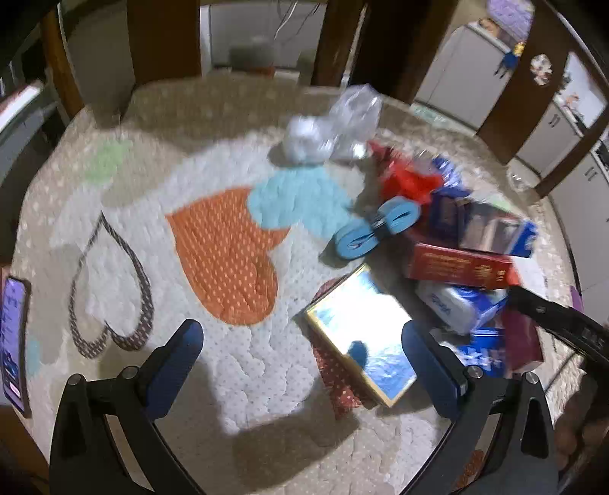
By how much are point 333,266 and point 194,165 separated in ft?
0.557

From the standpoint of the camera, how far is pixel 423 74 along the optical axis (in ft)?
0.583

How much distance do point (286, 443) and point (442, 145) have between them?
1.175ft

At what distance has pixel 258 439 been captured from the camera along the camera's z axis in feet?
0.366

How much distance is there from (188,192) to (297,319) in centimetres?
14.6

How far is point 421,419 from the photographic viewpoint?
0.410 feet

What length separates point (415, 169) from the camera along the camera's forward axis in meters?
0.161

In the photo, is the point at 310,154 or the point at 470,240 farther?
the point at 310,154

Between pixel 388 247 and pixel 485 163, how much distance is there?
0.860ft

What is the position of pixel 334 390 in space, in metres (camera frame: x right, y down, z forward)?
(0.021, 0.090, 0.132)

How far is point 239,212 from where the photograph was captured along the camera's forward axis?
0.600 ft

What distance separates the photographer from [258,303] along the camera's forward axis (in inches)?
6.06

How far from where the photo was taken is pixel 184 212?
17.9 cm

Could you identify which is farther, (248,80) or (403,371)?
(248,80)

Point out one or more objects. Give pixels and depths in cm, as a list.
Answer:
- counter (114, 213): 17.0 cm
- blue ribbon roll (377, 224): 14.8 cm

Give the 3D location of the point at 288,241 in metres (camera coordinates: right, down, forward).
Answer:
(-0.010, -0.008, 0.175)

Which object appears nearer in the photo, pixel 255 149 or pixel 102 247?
pixel 102 247

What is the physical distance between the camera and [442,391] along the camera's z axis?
63 mm
